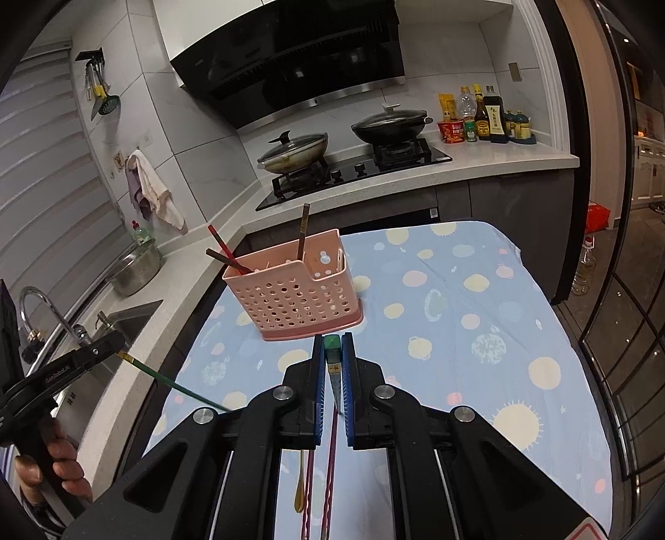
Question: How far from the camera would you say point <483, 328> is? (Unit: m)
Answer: 0.324 metres

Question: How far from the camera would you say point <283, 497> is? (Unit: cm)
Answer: 21.6 centimetres

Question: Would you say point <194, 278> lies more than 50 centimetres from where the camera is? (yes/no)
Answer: yes

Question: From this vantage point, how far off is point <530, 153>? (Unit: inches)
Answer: 26.3 inches

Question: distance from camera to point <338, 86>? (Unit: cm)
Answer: 95.1 centimetres

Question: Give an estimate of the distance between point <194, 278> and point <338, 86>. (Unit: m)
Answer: 1.031 metres

